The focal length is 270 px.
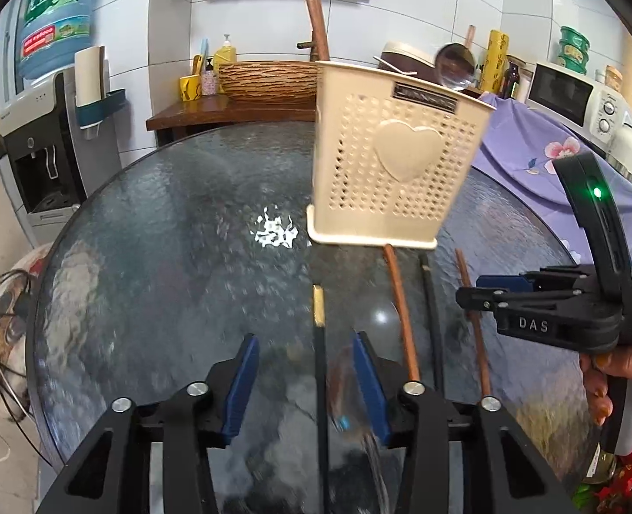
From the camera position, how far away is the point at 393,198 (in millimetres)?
217

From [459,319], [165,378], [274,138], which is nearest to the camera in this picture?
[165,378]

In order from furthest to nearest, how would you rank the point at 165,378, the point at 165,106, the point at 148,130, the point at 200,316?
the point at 165,106 → the point at 148,130 → the point at 200,316 → the point at 165,378

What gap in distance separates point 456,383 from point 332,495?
0.11m

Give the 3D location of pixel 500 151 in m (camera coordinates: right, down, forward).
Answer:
(0.603, -0.351, 0.669)

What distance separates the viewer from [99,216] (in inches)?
9.89

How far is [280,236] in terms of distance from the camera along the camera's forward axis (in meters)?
0.25

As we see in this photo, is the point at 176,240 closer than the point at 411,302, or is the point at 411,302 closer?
the point at 411,302

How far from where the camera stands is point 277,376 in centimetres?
15.0

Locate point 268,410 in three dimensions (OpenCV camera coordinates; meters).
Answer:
(-0.027, 0.088, 0.133)

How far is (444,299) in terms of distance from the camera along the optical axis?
0.21 metres

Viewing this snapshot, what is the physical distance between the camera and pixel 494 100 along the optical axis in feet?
2.60

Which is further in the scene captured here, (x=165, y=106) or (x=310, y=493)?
(x=165, y=106)

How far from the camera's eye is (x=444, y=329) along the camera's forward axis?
18.7 centimetres

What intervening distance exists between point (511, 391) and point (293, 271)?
20.7 cm

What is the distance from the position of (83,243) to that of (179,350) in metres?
0.20

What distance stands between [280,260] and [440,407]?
0.18 meters

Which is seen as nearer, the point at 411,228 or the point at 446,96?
the point at 446,96

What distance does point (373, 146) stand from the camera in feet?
0.60

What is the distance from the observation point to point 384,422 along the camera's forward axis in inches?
2.51

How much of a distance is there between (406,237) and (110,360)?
0.27m

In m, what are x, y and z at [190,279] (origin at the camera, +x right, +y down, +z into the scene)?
(-0.101, 0.018, 0.198)

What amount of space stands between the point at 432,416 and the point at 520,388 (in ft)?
0.56
